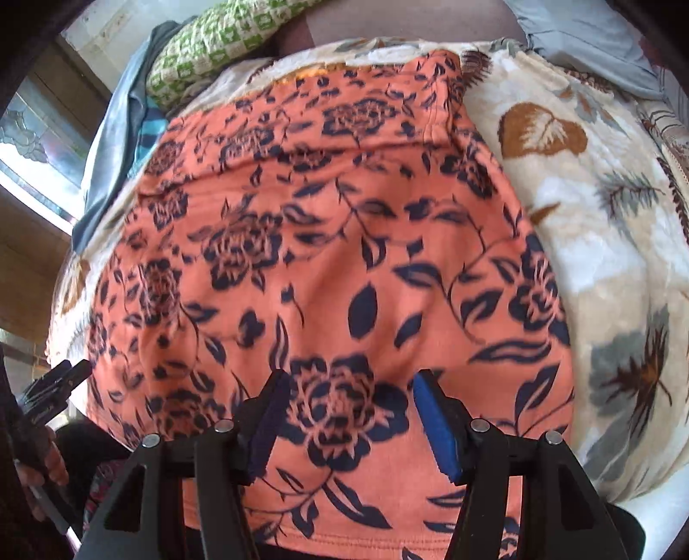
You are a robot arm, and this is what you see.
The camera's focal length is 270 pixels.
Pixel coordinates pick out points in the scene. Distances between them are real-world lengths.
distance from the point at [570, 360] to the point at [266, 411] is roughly 15.5 centimetres
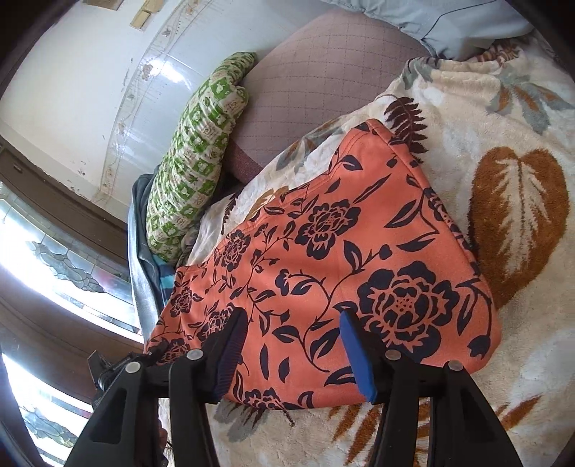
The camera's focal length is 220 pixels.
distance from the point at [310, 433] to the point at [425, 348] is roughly 12.9 centimetres
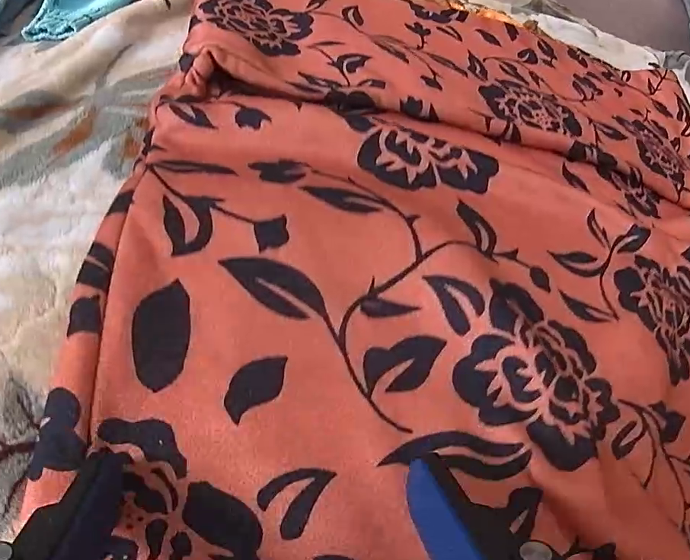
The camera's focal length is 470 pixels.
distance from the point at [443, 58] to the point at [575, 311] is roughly 18.4 centimetres
